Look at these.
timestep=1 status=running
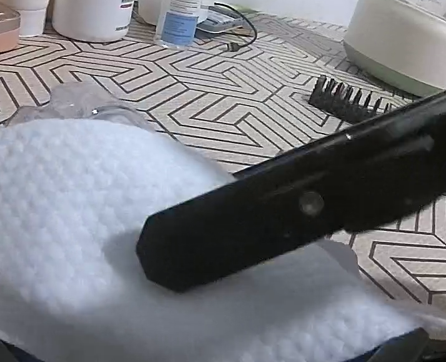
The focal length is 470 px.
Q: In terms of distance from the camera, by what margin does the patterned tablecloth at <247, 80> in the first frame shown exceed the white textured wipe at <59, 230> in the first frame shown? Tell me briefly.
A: Estimated 31.9 cm.
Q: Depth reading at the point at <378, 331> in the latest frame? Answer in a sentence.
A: That's 10.0 cm.
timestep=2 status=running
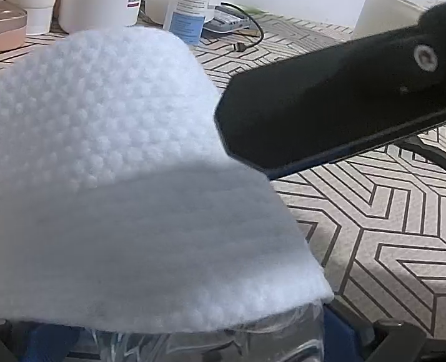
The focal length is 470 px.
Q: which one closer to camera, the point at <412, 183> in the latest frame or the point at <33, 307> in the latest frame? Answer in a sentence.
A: The point at <33, 307> in the latest frame is in front.
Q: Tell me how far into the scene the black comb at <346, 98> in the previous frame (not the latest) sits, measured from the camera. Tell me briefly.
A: 41.7 cm.
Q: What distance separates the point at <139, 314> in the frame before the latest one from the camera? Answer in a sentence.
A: It's 10.4 cm away.
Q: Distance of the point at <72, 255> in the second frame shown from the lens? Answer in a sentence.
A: I'd estimate 10.9 cm.
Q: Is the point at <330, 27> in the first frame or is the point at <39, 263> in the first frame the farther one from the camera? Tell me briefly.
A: The point at <330, 27> in the first frame, I'd say.
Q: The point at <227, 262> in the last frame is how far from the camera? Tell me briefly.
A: Looks like 11.0 cm.
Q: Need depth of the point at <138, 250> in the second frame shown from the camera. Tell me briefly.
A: About 10.9 cm from the camera.
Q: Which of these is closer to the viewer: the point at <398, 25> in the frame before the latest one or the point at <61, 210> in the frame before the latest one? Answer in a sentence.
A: The point at <61, 210> in the frame before the latest one is nearer the lens.
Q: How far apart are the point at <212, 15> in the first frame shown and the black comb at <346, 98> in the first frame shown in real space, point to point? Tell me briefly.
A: ~20.4 cm
